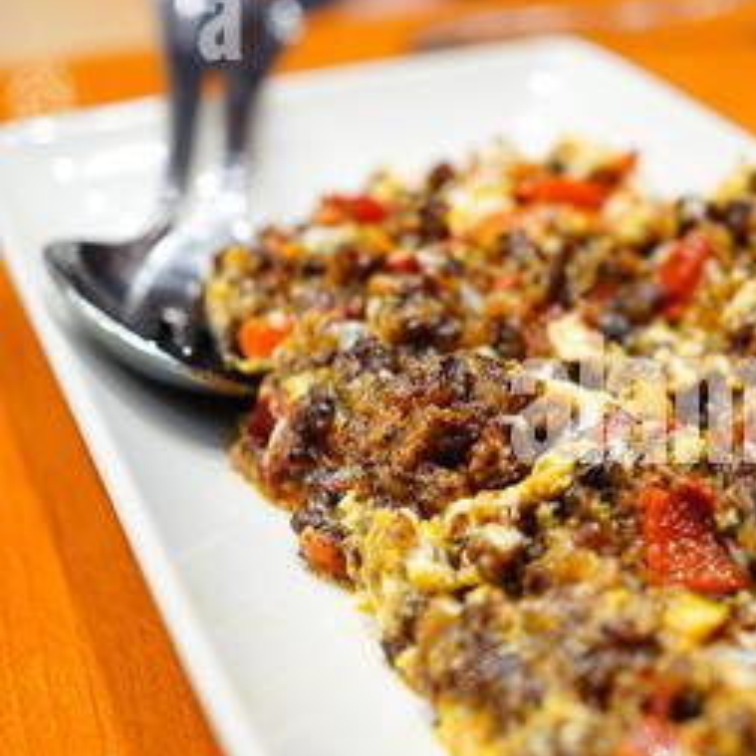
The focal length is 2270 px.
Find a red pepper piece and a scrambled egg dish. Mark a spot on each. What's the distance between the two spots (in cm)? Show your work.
Red pepper piece: pixel (685, 542), depth ≈ 47.0 cm
Scrambled egg dish: pixel (646, 491), depth ≈ 47.4 cm
Difference across the image ≈ 1.3 cm
Depth difference = 47.4 − 47.0 = 0.4 cm
Total distance = √(difference across the image² + depth difference²) = √(1.3² + 0.4²) = 1.4 cm
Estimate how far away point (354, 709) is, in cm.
44.6
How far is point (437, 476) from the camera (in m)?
0.50
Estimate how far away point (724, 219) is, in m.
0.61
